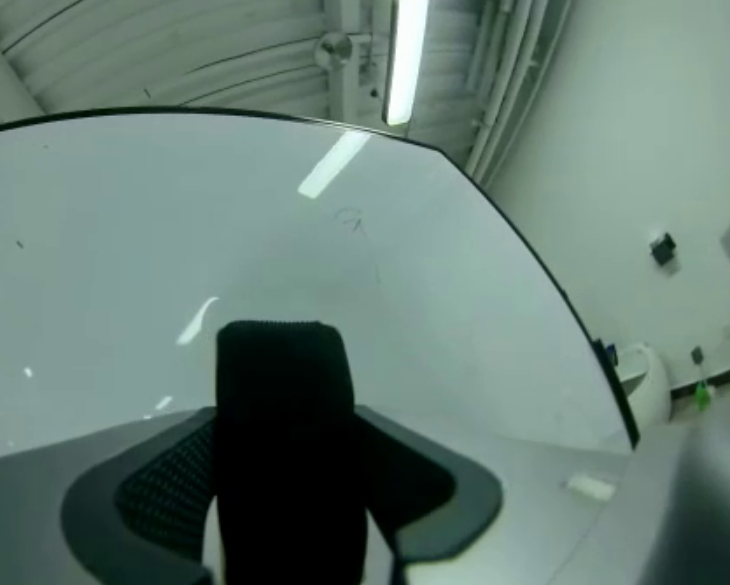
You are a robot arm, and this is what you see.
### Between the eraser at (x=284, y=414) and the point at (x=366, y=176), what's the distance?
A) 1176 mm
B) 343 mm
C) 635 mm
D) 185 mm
B

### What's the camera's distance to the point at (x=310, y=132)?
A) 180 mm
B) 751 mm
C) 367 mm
C

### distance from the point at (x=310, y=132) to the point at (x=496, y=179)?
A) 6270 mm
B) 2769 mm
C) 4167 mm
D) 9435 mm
B

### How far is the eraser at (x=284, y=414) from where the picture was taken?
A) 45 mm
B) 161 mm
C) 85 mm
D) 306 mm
C

